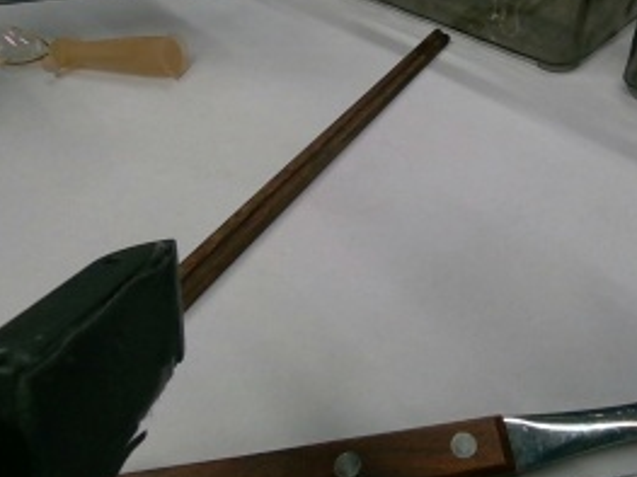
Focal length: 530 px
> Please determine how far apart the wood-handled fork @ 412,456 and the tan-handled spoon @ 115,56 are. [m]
0.241m
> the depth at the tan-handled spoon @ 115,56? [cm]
27.2cm
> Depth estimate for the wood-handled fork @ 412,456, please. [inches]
4.7in
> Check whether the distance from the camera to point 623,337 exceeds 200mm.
nope
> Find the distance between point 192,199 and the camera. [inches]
8.2in
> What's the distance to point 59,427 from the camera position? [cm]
6.2cm
